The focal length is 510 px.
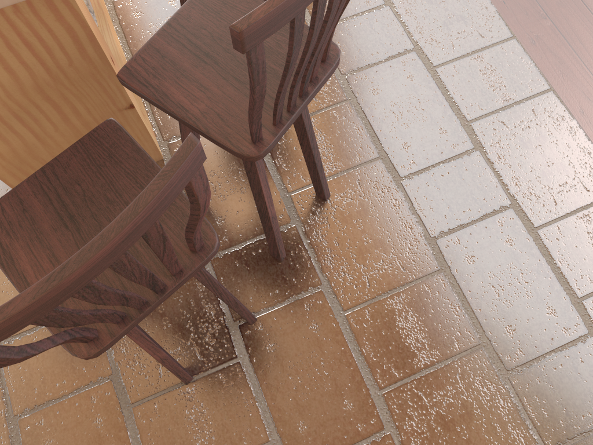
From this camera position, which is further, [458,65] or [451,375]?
[458,65]

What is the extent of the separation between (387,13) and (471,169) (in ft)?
2.78

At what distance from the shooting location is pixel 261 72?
827 mm

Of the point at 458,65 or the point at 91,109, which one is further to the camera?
the point at 458,65

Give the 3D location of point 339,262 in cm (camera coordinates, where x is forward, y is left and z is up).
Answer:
(196, -16, -15)

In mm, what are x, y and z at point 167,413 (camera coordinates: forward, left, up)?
(1781, 447, -662)

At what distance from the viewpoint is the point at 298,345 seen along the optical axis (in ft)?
6.08

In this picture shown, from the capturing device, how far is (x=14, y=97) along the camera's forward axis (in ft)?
4.93

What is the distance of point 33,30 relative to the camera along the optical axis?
1.33m

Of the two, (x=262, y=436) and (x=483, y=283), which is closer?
(x=262, y=436)

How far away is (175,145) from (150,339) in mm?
987

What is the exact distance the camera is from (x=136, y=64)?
1.25 meters

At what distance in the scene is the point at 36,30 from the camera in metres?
1.33

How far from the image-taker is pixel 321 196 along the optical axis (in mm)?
2030

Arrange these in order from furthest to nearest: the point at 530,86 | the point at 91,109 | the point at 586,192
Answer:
the point at 530,86 → the point at 586,192 → the point at 91,109

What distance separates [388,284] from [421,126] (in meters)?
0.70

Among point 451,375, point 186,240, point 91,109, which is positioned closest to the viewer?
point 186,240

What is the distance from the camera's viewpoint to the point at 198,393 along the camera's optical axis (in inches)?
71.0

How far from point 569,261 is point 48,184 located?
70.6 inches

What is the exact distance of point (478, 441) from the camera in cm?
174

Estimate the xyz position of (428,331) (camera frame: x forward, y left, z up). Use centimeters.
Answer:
(186, -48, -40)

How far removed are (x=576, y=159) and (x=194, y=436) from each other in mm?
1818

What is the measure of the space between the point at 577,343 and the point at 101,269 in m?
1.78
